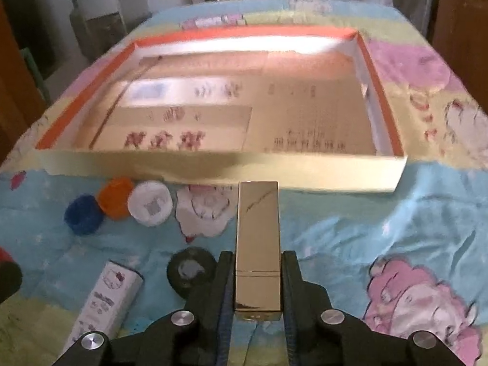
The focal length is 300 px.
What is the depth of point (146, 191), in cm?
19.4
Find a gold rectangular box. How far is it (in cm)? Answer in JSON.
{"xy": [257, 234], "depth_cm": 11.8}
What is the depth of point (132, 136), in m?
0.250
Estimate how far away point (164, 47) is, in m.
0.358
